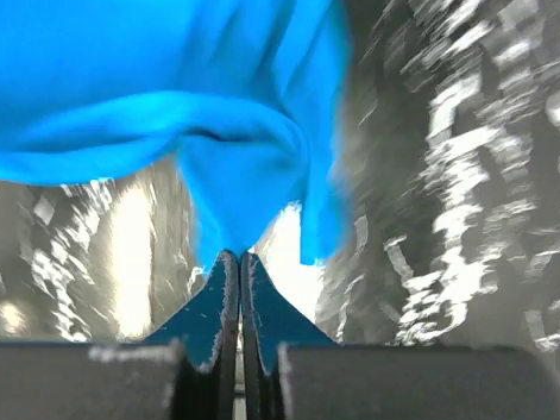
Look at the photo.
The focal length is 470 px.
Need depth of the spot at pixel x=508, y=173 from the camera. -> 40.1 cm
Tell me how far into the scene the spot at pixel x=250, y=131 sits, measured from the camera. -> 36.7 cm
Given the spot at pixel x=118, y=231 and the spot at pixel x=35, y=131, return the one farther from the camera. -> the spot at pixel x=118, y=231
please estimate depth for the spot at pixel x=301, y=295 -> 42.6 cm
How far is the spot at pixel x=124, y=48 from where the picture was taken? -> 36.4 cm
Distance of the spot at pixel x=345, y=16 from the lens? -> 38.0 cm
